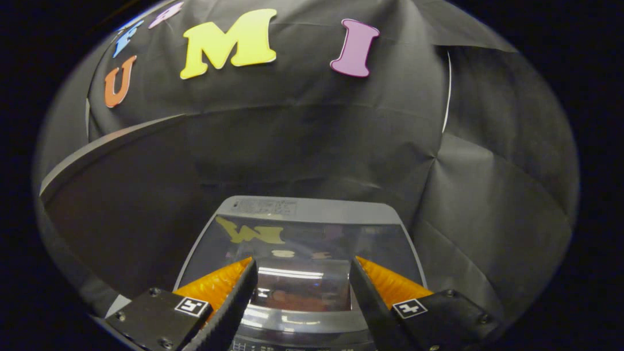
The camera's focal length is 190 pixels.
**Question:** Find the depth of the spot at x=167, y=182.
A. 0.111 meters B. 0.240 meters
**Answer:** B.

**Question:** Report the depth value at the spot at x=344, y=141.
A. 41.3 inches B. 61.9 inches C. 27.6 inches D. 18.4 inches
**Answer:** C.

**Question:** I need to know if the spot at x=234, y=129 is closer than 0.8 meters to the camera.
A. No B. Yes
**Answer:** B.

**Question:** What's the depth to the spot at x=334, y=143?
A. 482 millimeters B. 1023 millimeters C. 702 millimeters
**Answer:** C.

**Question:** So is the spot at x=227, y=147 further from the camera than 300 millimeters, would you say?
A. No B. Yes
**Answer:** B.

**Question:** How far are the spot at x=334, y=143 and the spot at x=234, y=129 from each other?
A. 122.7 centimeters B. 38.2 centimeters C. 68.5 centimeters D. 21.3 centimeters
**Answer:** B.

